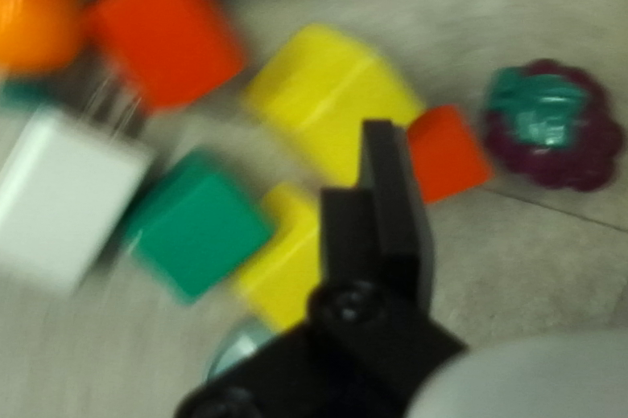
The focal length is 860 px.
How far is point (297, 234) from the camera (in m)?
0.30
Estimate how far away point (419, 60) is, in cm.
33.4
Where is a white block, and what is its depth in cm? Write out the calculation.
Location: (73, 170)
Edge pixels: (1, 173), (110, 234)
Size in the image = sqrt((110 - 1)**2 + (234 - 173)**2) = 125 px
True size ~ 4.0 cm
Distance = focal length * true size / size in the image = 860 * 4.0 / 125 = 27.5 cm
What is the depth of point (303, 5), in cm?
31.3
